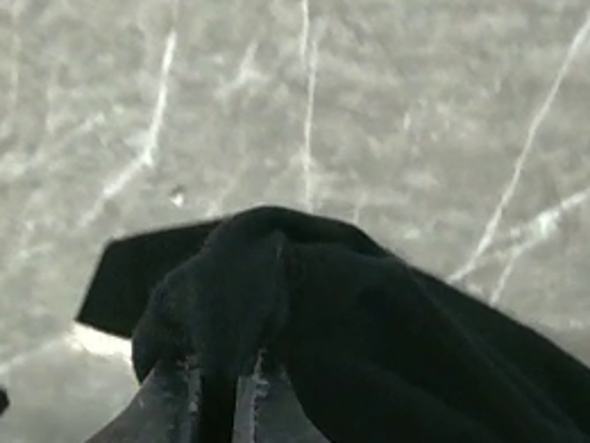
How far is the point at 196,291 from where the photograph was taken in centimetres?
14.8

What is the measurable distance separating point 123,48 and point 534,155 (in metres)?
0.30

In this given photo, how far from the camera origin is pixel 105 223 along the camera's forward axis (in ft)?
1.97

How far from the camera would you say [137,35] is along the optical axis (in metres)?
0.64

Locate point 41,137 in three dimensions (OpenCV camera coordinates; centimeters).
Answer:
(-18.3, -6.0, 63.8)

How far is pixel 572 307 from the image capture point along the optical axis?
50.0 cm

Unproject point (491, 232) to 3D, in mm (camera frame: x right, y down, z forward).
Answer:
(114, 7, 526)

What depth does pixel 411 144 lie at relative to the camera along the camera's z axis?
1.831ft

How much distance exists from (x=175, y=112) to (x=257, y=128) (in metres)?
0.06

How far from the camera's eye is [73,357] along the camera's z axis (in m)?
0.57

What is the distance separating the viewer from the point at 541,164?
531mm

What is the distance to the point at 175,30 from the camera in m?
0.64

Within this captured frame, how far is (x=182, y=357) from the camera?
12.8 centimetres

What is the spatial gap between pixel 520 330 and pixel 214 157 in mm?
231

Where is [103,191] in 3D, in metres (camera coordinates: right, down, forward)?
(-0.132, -0.020, 0.609)

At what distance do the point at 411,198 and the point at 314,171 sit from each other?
6.6cm

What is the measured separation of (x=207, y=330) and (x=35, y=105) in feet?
1.80
